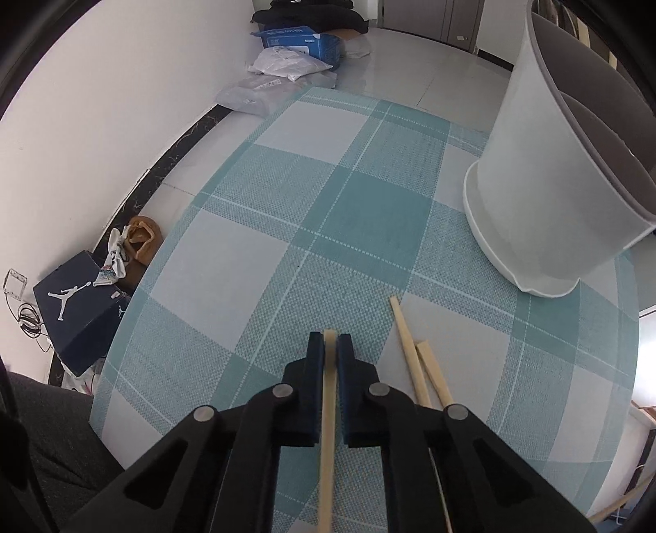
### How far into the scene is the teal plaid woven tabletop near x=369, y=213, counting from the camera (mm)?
153 mm.

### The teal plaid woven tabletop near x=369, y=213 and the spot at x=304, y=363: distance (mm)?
100 mm.

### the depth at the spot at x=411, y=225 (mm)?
150 mm.

